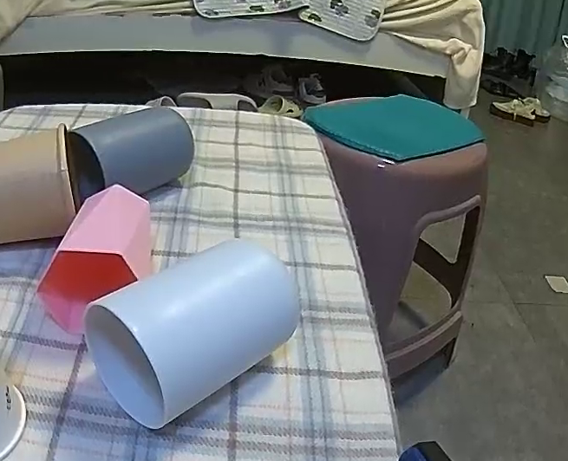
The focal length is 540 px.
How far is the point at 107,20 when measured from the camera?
1.658 m

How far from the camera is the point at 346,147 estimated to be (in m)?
0.709

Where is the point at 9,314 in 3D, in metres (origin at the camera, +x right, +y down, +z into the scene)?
(-0.175, 0.052, 0.307)

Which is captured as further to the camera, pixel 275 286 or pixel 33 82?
pixel 33 82

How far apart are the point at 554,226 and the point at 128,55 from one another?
1.717m

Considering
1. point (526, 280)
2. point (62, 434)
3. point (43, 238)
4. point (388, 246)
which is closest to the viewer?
point (62, 434)

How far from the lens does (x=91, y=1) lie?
1631 mm

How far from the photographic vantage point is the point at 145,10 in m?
1.672

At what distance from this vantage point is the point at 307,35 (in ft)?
5.875

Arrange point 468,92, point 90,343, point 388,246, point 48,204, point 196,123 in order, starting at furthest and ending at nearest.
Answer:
point 468,92, point 388,246, point 196,123, point 48,204, point 90,343

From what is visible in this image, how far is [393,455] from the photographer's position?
0.265m

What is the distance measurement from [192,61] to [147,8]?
40.7 centimetres

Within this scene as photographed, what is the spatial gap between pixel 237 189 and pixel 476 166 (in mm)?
459

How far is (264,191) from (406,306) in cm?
75.3

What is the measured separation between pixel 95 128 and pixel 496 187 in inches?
65.17

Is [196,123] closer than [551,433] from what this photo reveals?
Yes

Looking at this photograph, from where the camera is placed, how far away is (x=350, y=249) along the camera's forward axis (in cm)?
42.0

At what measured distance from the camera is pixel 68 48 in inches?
66.56

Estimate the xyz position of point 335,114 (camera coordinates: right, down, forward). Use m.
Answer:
(0.079, -0.172, 0.785)

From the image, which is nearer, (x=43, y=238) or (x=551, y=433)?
(x=43, y=238)

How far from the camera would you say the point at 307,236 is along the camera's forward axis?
42.8 centimetres

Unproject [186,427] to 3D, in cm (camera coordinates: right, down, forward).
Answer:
(-4.9, 10.2, 26.1)

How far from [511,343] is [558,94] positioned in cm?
213.9
